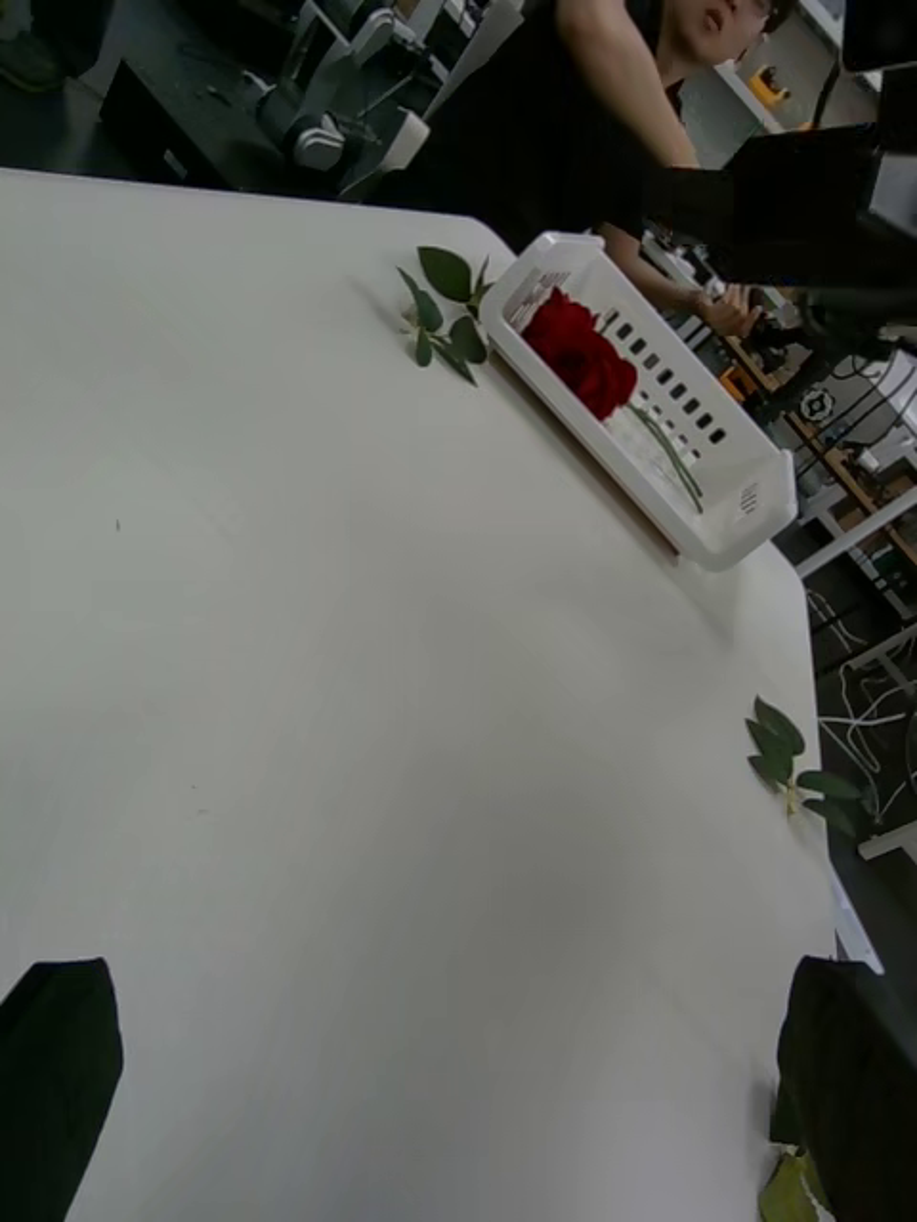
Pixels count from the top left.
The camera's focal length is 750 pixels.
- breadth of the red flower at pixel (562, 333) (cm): 5.5
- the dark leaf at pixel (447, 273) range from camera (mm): 780
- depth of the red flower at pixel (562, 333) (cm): 76.8
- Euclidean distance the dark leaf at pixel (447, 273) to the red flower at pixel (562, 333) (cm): 13.6
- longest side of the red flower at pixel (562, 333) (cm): 13.7
